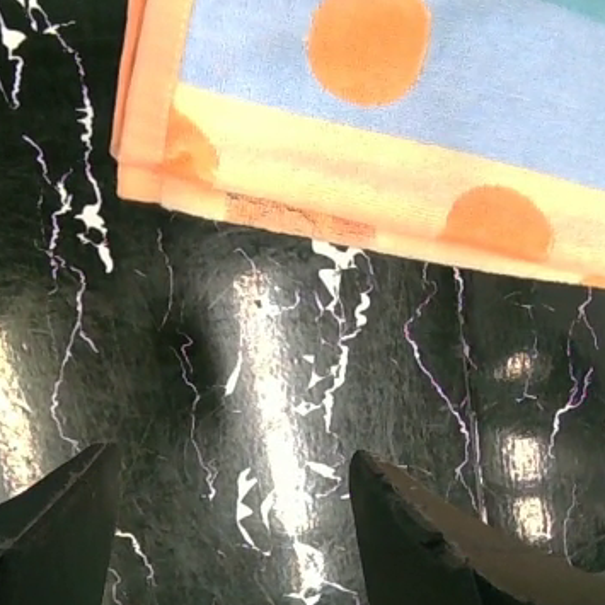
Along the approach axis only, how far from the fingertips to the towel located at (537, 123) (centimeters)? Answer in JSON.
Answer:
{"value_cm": 16.0}
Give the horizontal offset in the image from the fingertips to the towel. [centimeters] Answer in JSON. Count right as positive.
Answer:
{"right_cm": 11.4}
